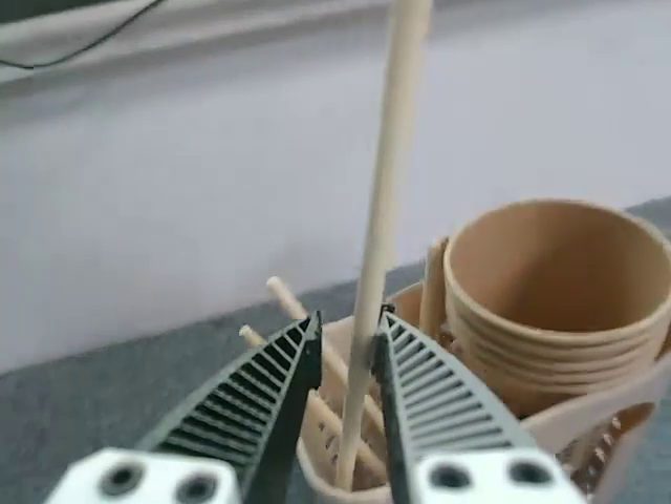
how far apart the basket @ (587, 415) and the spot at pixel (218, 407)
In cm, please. about 12.9 cm
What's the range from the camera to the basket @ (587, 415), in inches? about 6.3 in
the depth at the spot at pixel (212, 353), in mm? about 413 mm
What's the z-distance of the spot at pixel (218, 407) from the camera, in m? about 0.093 m
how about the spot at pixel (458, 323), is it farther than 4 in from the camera yes
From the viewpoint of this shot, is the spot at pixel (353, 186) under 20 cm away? no
